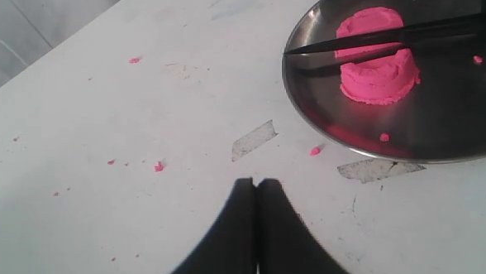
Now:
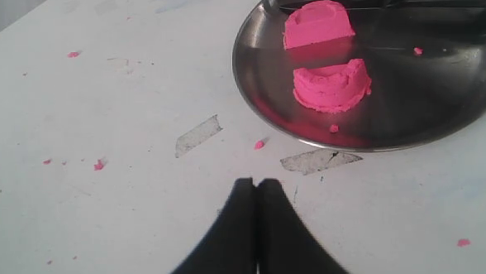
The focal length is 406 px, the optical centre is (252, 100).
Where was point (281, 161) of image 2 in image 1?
[338, 168]
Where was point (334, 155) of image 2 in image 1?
[394, 164]
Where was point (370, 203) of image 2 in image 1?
[435, 214]
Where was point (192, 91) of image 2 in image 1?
[247, 96]
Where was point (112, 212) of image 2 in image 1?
[172, 213]
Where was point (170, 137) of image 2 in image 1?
[226, 142]
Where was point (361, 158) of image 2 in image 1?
[424, 168]
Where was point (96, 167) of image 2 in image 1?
[156, 169]
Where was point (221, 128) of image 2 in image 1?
[276, 133]
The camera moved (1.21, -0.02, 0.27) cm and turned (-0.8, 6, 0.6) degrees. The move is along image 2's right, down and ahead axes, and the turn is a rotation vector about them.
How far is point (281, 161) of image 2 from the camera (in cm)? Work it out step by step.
Match in image 1: (338, 168)
Lens distortion: small
Corrected for the turn = (338, 168) rotated by (0.8, -6, -0.6) degrees = (295, 160)
Parallax in x = 295 - 281 = 14 px
Pixels from centre = 295 - 252 = 43 px
Depth = (focal length × move right - pixels from centre × move ahead) / parallax = (406 × 1.21 - 43 × 0.27) / 14 = (491.26 - 11.61) / 14 = 479.65 / 14 = 34.3 cm
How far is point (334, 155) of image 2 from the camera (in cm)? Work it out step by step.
Match in image 1: (394, 164)
Lens distortion: small
Corrected for the turn = (394, 164) rotated by (0.8, -6, -0.6) degrees = (348, 155)
Parallax in x = 348 - 334 = 14 px
Pixels from centre = 348 - 252 = 96 px
Depth = (focal length × move right - pixels from centre × move ahead) / parallax = (406 × 1.21 - 96 × 0.27) / 14 = (491.26 - 25.92) / 14 = 465.34 / 14 = 33.2 cm
